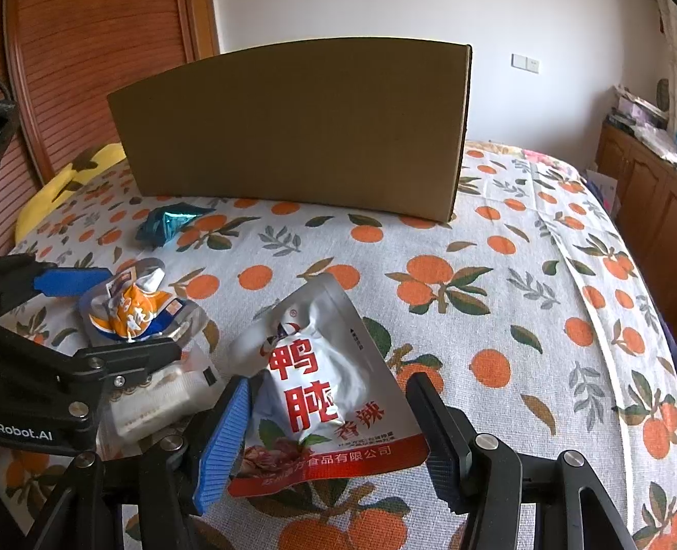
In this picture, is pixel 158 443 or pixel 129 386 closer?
pixel 158 443

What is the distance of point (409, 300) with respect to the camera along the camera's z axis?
0.158m

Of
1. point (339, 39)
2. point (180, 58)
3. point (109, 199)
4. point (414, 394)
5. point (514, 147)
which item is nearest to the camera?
point (414, 394)

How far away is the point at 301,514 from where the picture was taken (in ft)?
0.277

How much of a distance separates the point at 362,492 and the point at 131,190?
1.222 feet

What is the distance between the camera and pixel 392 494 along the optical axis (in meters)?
0.089

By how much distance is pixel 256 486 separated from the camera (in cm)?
8.6

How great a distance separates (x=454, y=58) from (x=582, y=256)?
0.162 m

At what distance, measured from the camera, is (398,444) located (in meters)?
0.086

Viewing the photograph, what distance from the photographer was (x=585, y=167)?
4.927ft

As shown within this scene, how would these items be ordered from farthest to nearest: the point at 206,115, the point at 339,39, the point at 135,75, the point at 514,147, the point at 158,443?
1. the point at 514,147
2. the point at 135,75
3. the point at 206,115
4. the point at 339,39
5. the point at 158,443

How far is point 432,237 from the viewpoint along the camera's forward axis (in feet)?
0.651

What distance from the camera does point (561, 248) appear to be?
0.189 metres

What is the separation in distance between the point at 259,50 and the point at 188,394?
19.3cm

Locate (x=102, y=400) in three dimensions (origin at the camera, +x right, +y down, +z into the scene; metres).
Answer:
(-0.078, 0.040, 0.077)

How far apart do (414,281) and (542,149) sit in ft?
6.687

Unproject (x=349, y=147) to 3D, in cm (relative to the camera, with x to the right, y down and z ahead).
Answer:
(0.7, -8.2, 19.2)

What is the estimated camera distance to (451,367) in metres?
0.128

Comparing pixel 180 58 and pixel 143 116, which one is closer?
pixel 143 116

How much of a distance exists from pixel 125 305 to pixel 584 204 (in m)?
0.388

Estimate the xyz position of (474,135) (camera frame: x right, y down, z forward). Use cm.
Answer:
(83.9, -87.6, 169.3)

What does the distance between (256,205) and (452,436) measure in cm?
21.3

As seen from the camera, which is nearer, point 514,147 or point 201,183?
point 201,183
